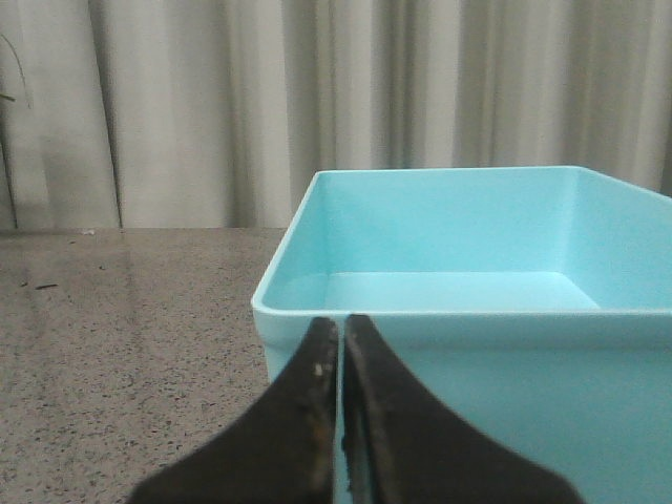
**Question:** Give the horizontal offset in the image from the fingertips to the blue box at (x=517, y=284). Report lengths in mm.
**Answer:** right by 162

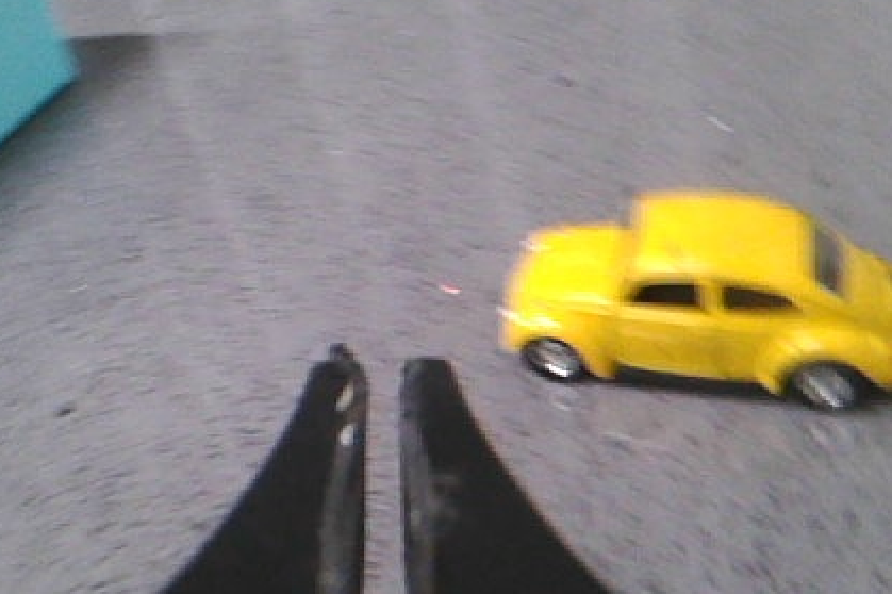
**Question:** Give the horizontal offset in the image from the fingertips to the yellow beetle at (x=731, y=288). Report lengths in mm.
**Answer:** right by 93

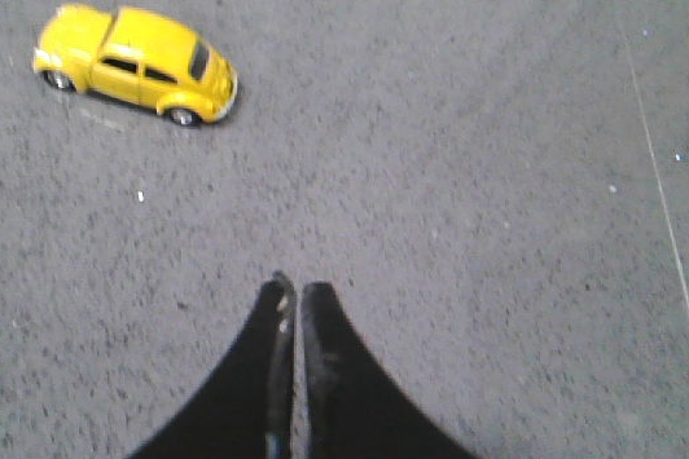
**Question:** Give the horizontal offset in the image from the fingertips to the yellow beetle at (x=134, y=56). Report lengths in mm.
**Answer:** left by 83

